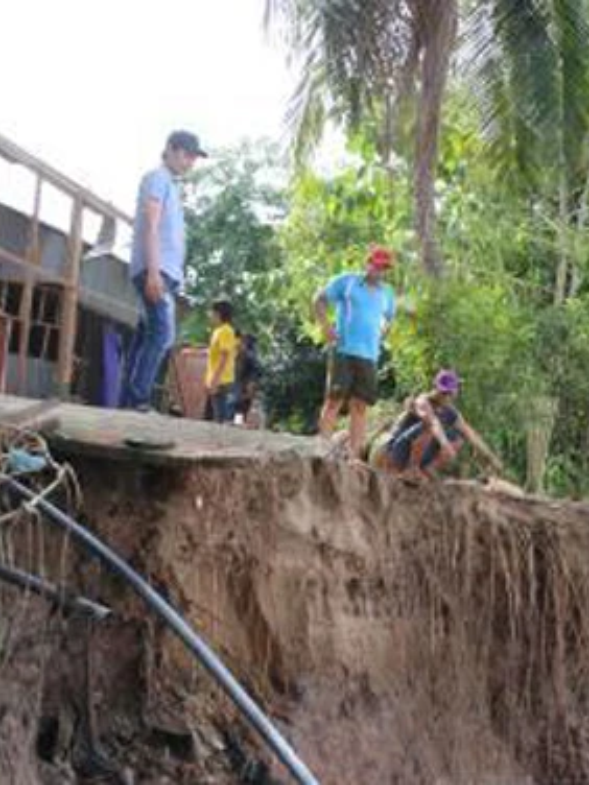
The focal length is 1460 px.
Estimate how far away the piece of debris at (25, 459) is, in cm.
535.7
